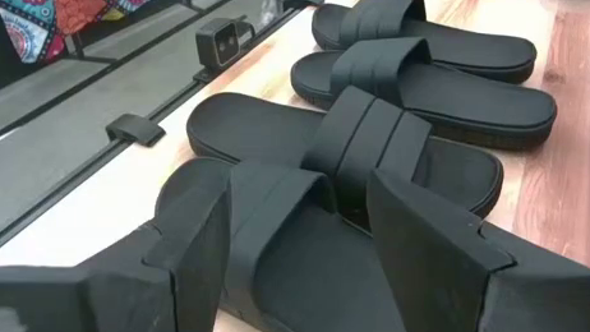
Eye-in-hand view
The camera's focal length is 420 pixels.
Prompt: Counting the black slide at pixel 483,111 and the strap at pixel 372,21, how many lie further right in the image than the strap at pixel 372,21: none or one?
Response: one

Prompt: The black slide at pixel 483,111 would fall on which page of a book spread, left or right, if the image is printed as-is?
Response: right

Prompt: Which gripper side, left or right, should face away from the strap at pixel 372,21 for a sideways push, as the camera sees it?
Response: left

